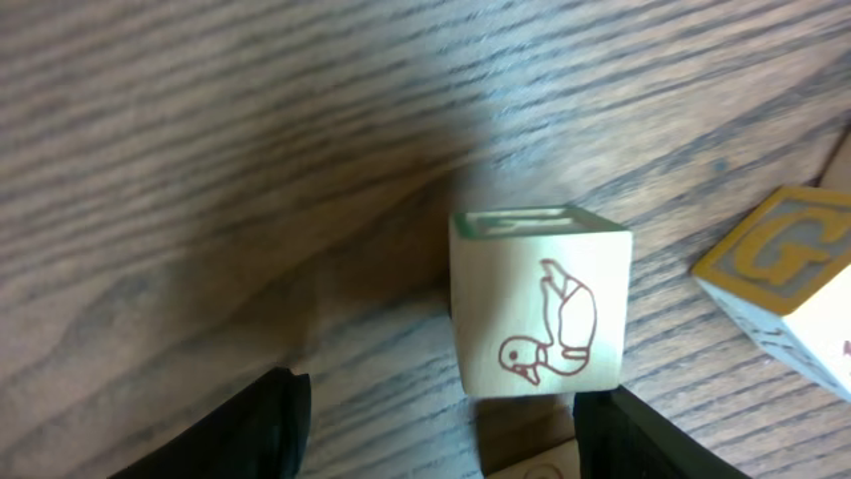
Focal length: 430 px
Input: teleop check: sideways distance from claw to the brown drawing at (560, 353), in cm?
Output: 2.5cm to the right or so.
